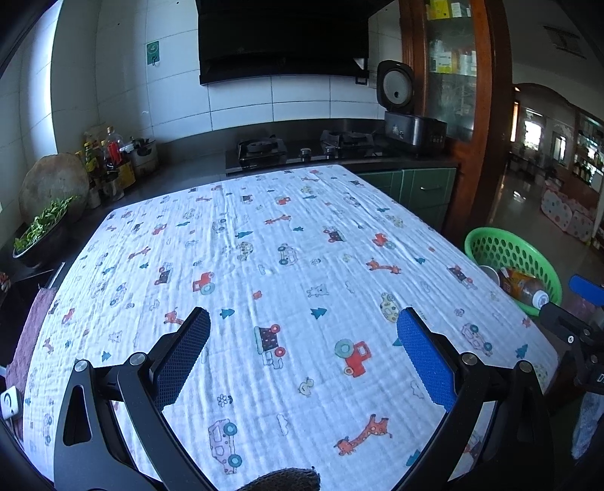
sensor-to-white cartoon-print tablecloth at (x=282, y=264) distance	33.5 cm
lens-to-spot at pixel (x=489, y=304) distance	24.2 cm
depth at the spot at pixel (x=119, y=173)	68.6 cm
